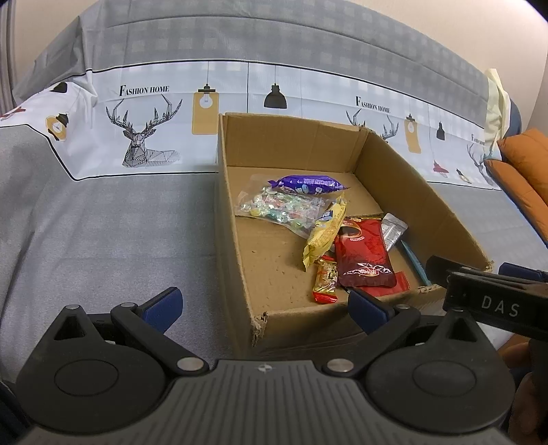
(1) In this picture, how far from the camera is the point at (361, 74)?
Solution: It's roughly 23.2 inches from the lens.
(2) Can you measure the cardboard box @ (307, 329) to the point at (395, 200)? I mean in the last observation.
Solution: It's about 12.5 inches.
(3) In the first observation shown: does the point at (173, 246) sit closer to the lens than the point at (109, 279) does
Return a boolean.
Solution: False
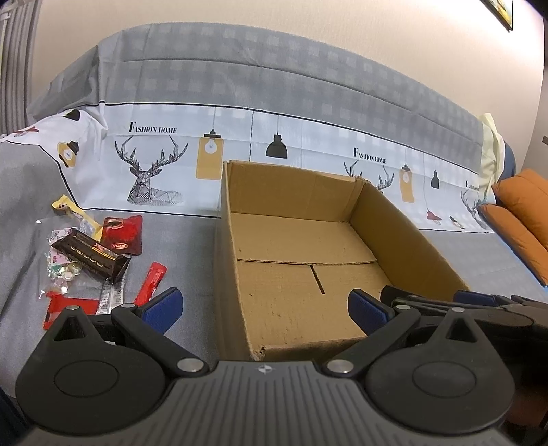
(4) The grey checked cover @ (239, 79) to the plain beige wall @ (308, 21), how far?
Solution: Best guess: 14.9 inches.
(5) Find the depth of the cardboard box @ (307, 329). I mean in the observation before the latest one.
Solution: Its depth is about 5.7 inches.
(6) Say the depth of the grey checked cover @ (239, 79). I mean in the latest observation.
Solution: About 22.6 inches from the camera.
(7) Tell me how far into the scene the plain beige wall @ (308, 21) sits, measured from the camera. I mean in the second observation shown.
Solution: Estimated at 24.9 inches.
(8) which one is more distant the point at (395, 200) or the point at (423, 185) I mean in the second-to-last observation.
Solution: The point at (395, 200), by depth.
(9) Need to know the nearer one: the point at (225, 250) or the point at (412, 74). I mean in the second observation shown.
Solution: Looks like the point at (225, 250).
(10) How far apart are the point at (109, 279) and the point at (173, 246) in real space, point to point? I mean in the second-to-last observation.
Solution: roughly 3.9 inches
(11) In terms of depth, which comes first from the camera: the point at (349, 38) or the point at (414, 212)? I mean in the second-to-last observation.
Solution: the point at (414, 212)
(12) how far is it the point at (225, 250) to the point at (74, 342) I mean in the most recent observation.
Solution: Around 7.8 inches, point to point.
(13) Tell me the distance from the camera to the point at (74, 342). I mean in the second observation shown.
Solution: Maybe 2.2 inches.
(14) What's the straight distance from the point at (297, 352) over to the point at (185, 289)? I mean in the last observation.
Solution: Somewhere around 9.0 inches.
